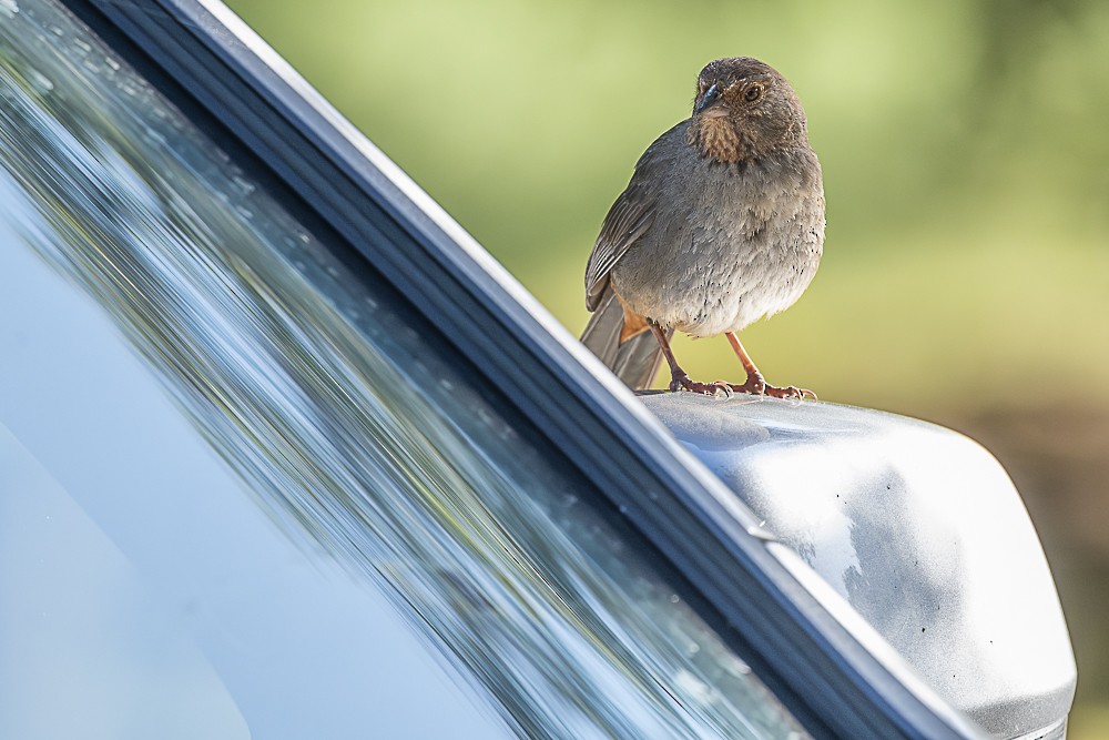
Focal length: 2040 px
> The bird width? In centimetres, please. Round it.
~7 centimeters.
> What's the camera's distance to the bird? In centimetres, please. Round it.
~73 centimeters.
